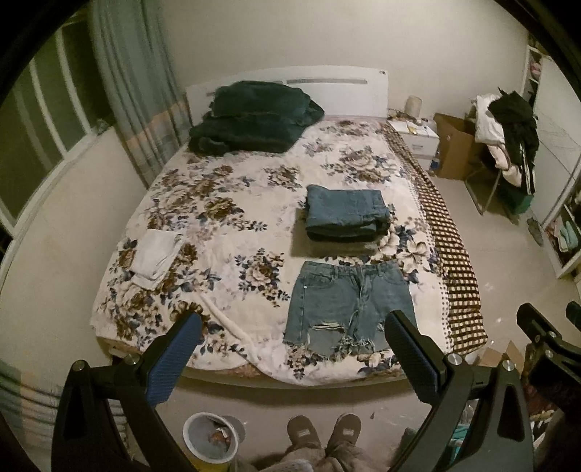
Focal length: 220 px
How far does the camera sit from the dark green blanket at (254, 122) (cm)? Approximately 137.3cm.
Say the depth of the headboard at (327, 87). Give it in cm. Approximately 158.7cm.
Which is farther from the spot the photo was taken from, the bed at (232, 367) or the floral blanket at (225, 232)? The floral blanket.
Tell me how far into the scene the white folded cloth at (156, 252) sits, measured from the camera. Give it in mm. Approximately 865mm.
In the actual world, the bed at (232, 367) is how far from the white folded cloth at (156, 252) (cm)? Approximately 59.5cm.
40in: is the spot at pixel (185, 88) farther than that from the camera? Yes.
